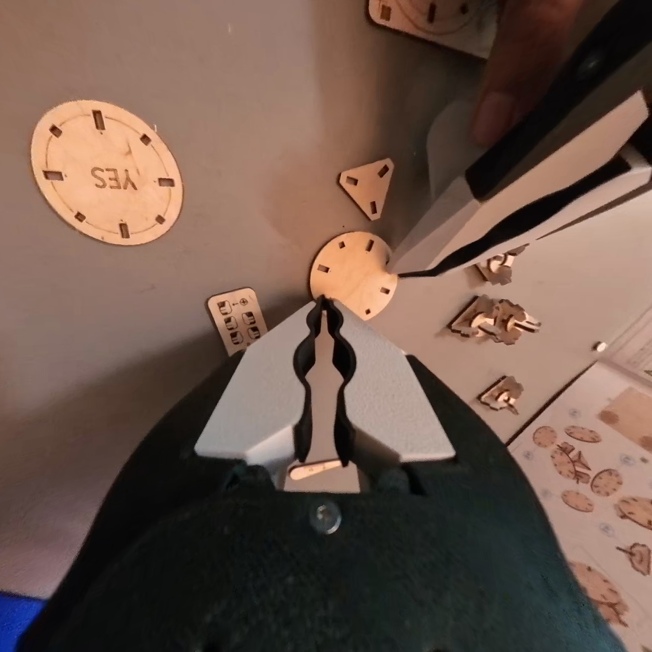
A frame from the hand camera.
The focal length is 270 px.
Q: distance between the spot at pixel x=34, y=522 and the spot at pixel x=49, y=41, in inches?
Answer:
9.7in
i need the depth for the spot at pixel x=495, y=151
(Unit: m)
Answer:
0.091m
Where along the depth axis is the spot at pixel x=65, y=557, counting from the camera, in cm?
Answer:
18.2cm
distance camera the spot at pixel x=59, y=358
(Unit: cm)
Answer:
13.7cm
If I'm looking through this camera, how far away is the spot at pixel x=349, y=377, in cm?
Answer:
9.3cm
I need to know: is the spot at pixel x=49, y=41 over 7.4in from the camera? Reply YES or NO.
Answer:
NO
